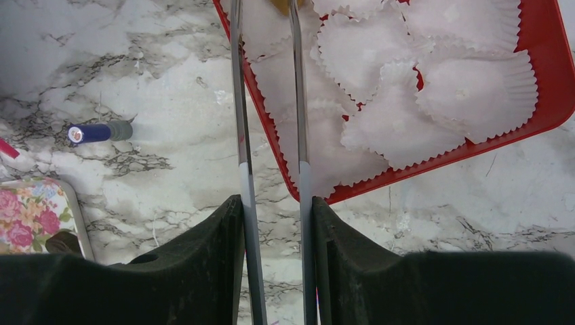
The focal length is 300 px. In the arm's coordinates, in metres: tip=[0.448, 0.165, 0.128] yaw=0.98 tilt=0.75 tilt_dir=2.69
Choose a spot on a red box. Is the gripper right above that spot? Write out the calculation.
Red box: pixel (542, 34)
Going straight down, the gripper lands at: (293, 180)
Error right in the picture ≈ 0.155 m
Error up in the picture ≈ 0.092 m
Picture right, in the arm's axes = (cos(yaw), sin(yaw)) = (cos(0.98), sin(0.98)) = (0.557, 0.830)
Picture up, in the arm's axes = (-sin(yaw), cos(yaw)) = (-0.830, 0.557)
Move = error right * picture right + error up * picture up = 0.155 * (0.557, 0.830) + 0.092 * (-0.830, 0.557) = (0.010, 0.180) m
New position = tip + move = (0.448, 0.165) + (0.010, 0.180) = (0.458, 0.345) m
Distance to move = sqrt(0.010^2 + 0.180^2) = 0.180 m
Lined up (within 0.02 m)? 0.180 >= 0.02, so no
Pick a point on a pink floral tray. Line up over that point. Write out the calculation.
Pink floral tray: pixel (41, 213)
Going straight down, the gripper lands at: (293, 180)
Error right in the picture ≈ -0.266 m
Error up in the picture ≈ -0.047 m
Picture right, in the arm's axes = (cos(yaw), sin(yaw)) = (cos(0.98), sin(0.98)) = (0.557, 0.830)
Picture up, in the arm's axes = (-sin(yaw), cos(yaw)) = (-0.830, 0.557)
Move = error right * picture right + error up * picture up = -0.266 * (0.557, 0.830) + (-0.047) * (-0.830, 0.557) = (-0.109, -0.247) m
New position = tip + move = (0.448, 0.165) + (-0.109, -0.247) = (0.339, -0.082) m
Distance to move = sqrt((-0.109)^2 + (-0.247)^2) = 0.270 m
Already lined up (within 0.02 m)? 0.270 >= 0.02, so no
